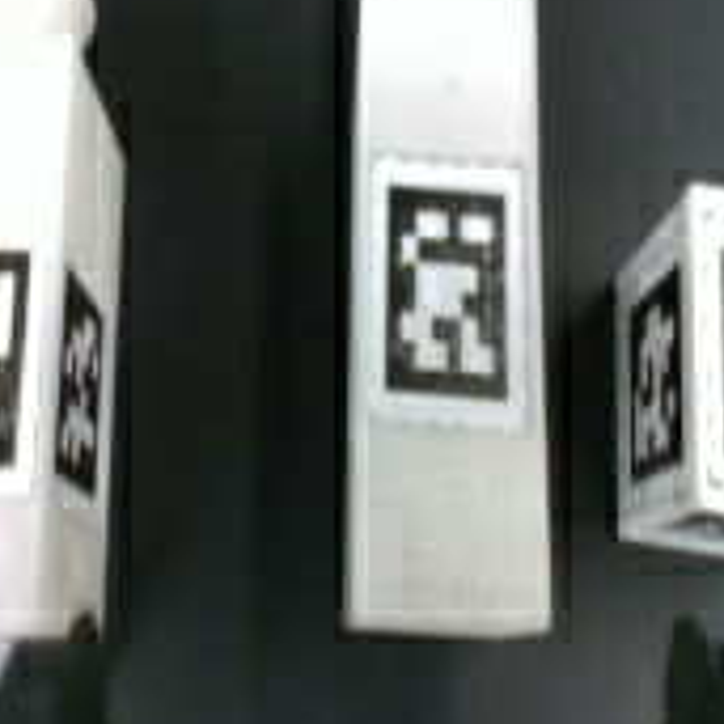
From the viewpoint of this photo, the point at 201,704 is 0.128 m away.
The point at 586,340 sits 0.142 m from the camera.
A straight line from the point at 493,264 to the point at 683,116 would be 0.066 m long.
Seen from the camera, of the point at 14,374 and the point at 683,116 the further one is the point at 683,116.
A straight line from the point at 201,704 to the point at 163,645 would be 0.010 m long.
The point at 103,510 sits 0.130 m from the camera.
